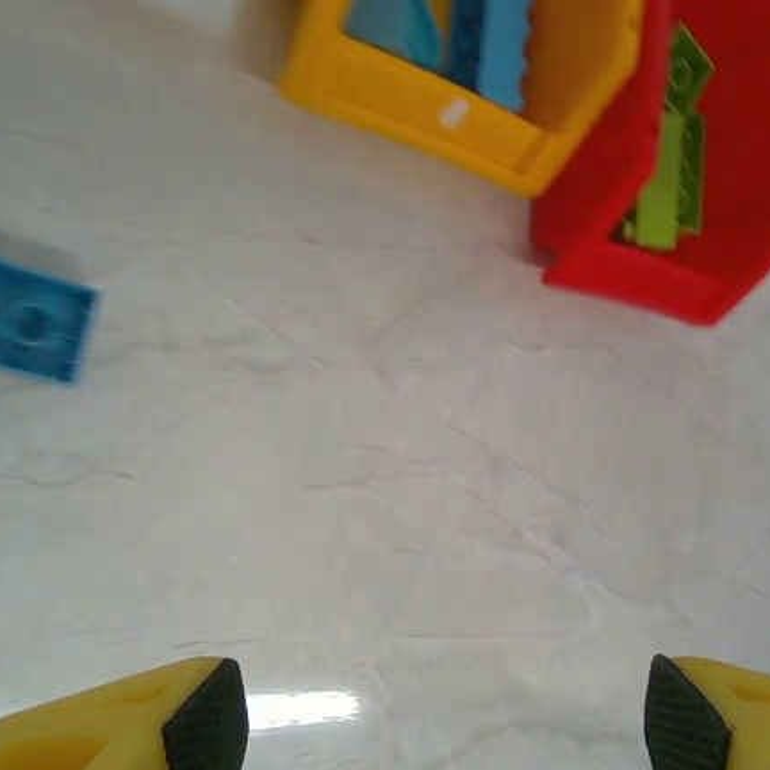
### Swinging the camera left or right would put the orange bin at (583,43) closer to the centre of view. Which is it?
right

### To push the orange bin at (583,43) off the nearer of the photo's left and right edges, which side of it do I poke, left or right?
left

